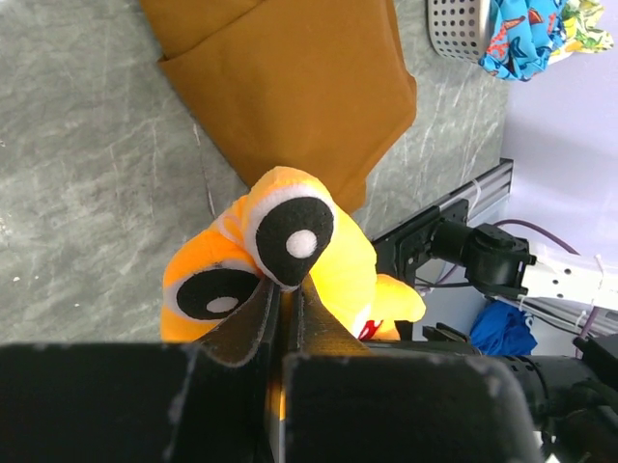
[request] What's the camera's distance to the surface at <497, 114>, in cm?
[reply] 66.1
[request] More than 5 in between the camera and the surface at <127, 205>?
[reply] Yes
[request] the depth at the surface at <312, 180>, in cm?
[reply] 12.1
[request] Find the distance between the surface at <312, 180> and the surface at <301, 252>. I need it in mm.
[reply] 23
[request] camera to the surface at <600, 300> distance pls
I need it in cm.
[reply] 44.9
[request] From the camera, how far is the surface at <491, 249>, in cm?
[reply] 49.6
